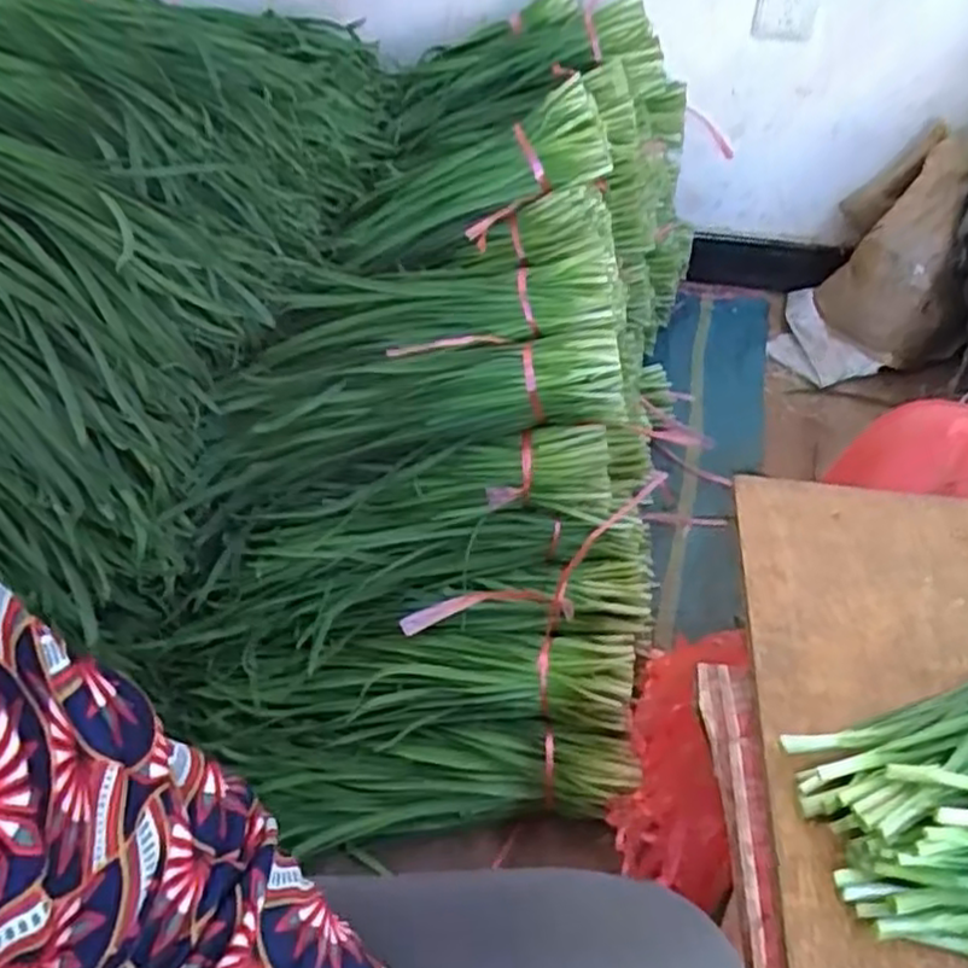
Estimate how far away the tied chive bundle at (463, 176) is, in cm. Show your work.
Endpoints: (343, 264), (601, 120)
Real size ≈ 34.7 cm
Size in the image = √((601 - 343)² + (264 - 120)²) = 295 px
Focal length ≈ 830 px
Distance from the camera = focal length · real size / size in the image = 830 · 34.7 / 295 = 97.6 cm
